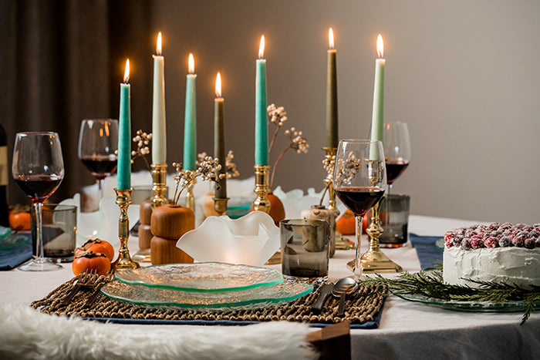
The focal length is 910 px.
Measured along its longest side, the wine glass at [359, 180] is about 21 cm.
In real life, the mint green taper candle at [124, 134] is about 22 cm long.
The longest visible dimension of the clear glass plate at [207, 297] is 30 cm.
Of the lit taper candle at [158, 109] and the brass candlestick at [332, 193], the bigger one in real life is the lit taper candle.
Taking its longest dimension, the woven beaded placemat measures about 48 cm.
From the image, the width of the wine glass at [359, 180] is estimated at 8 cm.
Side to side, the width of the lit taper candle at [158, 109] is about 2 cm.
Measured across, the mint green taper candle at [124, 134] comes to 2 cm.
